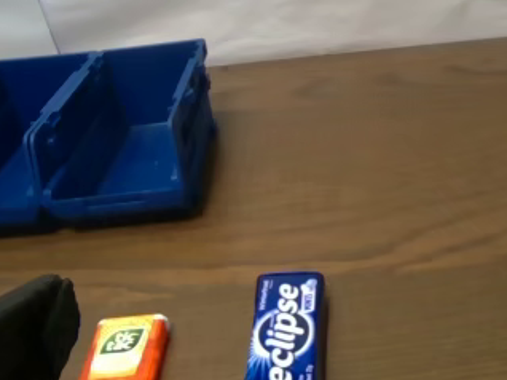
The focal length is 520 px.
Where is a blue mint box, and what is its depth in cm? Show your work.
Position in the image: (289, 324)
Endpoints: (251, 334), (324, 336)
Apparent size = sqrt((324 - 251)^2 + (336 - 334)^2) = 73 px
Real size ≈ 3.7 cm
Distance from the camera = focal length * real size / apparent size = 520 * 3.7 / 73 = 26.4 cm
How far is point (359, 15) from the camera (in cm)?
60.1
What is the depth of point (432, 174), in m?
0.410
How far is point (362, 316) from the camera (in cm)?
29.9
